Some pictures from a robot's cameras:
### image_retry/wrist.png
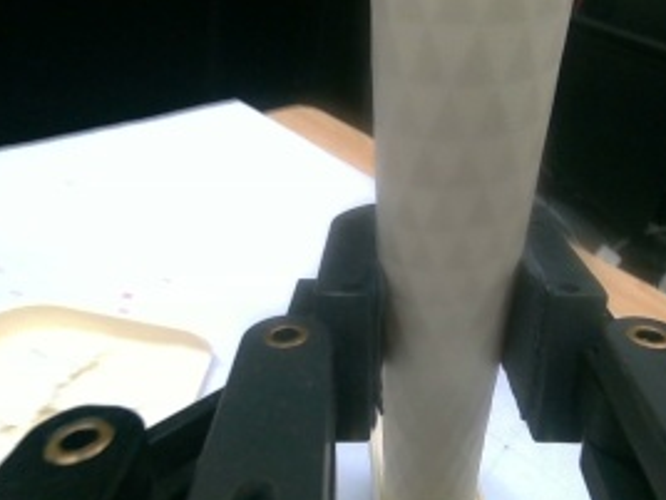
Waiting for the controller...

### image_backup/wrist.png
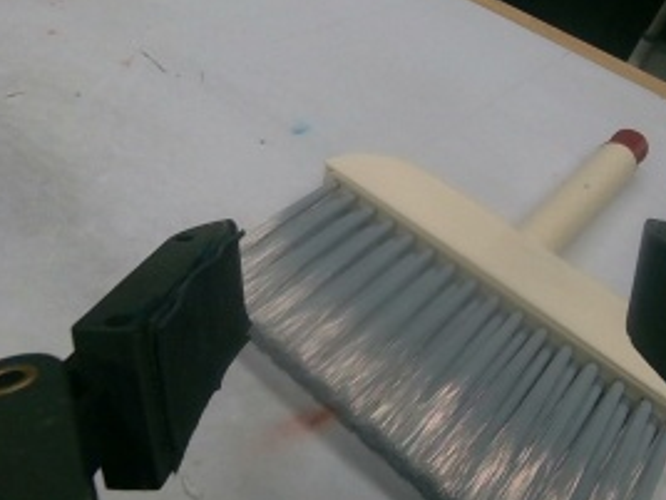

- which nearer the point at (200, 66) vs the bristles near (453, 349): The bristles near (453, 349)
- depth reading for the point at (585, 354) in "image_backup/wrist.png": 16.9cm
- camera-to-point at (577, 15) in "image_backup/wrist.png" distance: 163.4cm
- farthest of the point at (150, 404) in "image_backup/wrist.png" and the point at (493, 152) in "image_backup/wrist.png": The point at (493, 152) in "image_backup/wrist.png"
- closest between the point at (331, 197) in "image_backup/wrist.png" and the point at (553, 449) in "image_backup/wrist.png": The point at (553, 449) in "image_backup/wrist.png"
